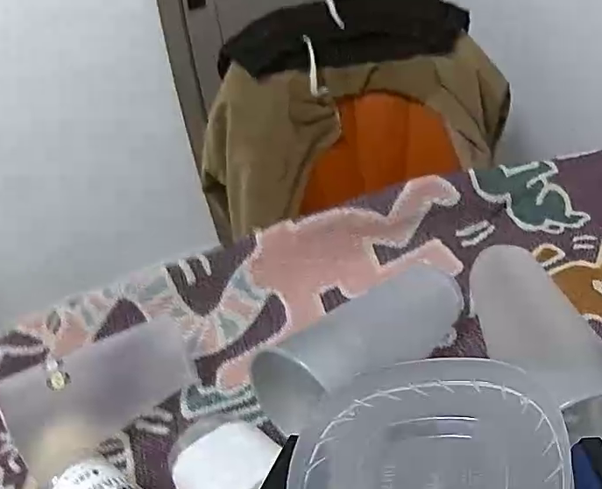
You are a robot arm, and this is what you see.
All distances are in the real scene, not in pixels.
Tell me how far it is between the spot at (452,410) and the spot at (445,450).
0.01 meters.
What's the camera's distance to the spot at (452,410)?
0.10 meters.
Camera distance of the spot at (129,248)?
1.84 meters.
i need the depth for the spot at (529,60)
1.32 meters.
